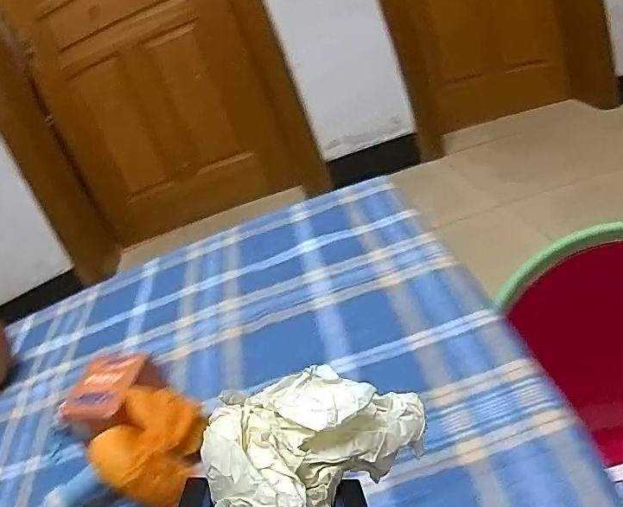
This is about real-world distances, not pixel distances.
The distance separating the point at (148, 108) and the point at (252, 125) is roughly 0.4 meters.
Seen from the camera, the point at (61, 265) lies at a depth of 1.9 meters.
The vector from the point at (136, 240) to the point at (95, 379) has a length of 2.0 meters.
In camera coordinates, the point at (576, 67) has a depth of 2.1 meters.
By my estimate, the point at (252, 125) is 2.0 meters from the camera.
